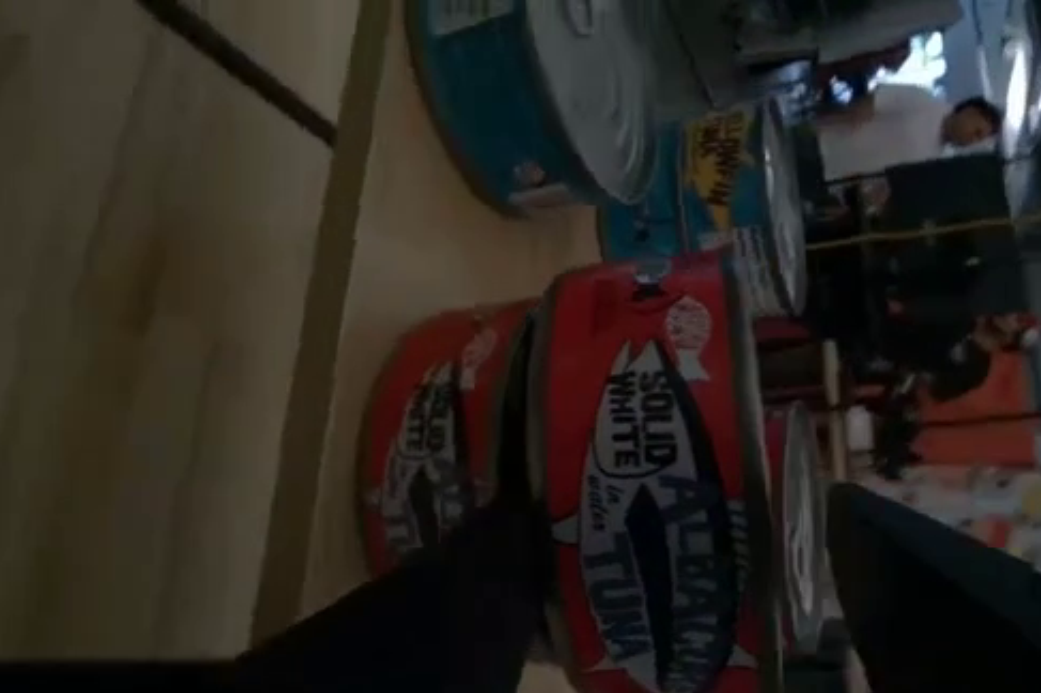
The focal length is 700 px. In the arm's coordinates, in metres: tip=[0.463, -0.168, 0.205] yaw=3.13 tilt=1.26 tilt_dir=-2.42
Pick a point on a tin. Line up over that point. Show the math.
Tin: pixel (646, 467)
Where the gripper would land: (681, 507)
Gap right in the picture ≈ -0.007 m
Gap up in the picture ≈ 0.005 m
Picture right, in the arm's axes = (cos(yaw), sin(yaw)) = (cos(3.13), sin(3.13)) = (-1.000, 0.012)
Picture up, in the arm's axes = (-sin(yaw), cos(yaw)) = (-0.012, -1.000)
Move = gap right × picture right + gap up × picture up = -0.007 × (-1.000, 0.012) + 0.005 × (-0.012, -1.000) = (0.007, -0.005) m
New position = tip + move = (0.463, -0.168) + (0.007, -0.005) = (0.470, -0.173) m
Distance to move = √(0.007² + (-0.005)²) = 0.009 m
Lined up to begin with (within 0.02 m)? 0.009 < 0.02, so yes
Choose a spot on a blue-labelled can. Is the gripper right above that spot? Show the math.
Blue-labelled can: pixel (533, 65)
Where the gripper would land: (681, 507)
Gap right in the picture ≈ 0.003 m
Gap up in the picture ≈ 0.103 m
Picture right, in the arm's axes = (cos(yaw), sin(yaw)) = (cos(3.13), sin(3.13)) = (-1.000, 0.012)
Picture up, in the arm's axes = (-sin(yaw), cos(yaw)) = (-0.012, -1.000)
Move = gap right × picture right + gap up × picture up = 0.003 × (-1.000, 0.012) + 0.103 × (-0.012, -1.000) = (-0.004, -0.103) m
New position = tip + move = (0.463, -0.168) + (-0.004, -0.103) = (0.459, -0.271) m
Distance to move = √((-0.004)² + (-0.103)²) = 0.103 m
Lined up (within 0.02 m)? 0.103 ≥ 0.02, so no
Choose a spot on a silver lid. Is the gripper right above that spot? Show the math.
Silver lid: pixel (779, 157)
Where the gripper would land: (681, 507)
Gap right in the picture ≈ 0.118 m
Gap up in the picture ≈ 0.147 m
Picture right, in the arm's axes = (cos(yaw), sin(yaw)) = (cos(3.13), sin(3.13)) = (-1.000, 0.012)
Picture up, in the arm's axes = (-sin(yaw), cos(yaw)) = (-0.012, -1.000)
Move = gap right × picture right + gap up × picture up = 0.118 × (-1.000, 0.012) + 0.147 × (-0.012, -1.000) = (-0.120, -0.146) m
New position = tip + move = (0.463, -0.168) + (-0.120, -0.146) = (0.343, -0.314) m
Distance to move = √((-0.120)² + (-0.146)²) = 0.189 m
Lined up (within 0.02 m)? 0.189 ≥ 0.02, so no
